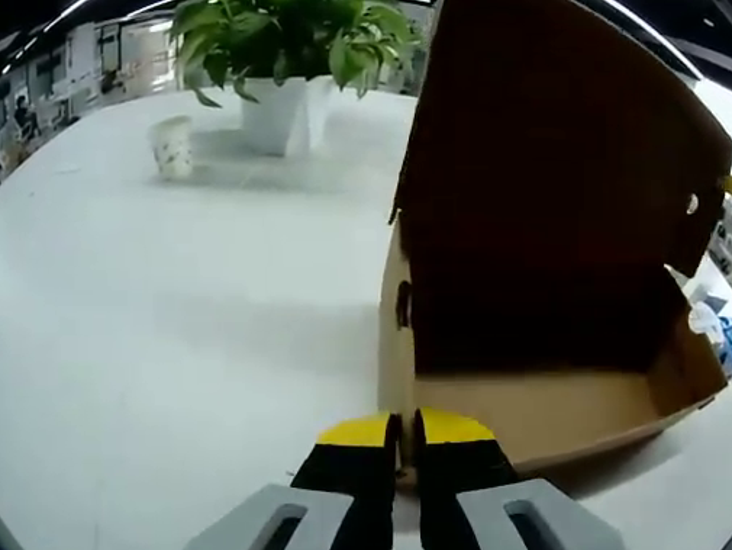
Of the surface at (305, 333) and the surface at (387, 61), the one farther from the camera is the surface at (387, 61).
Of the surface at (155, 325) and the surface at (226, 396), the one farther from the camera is the surface at (155, 325).
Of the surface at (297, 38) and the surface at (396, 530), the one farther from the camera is the surface at (297, 38).
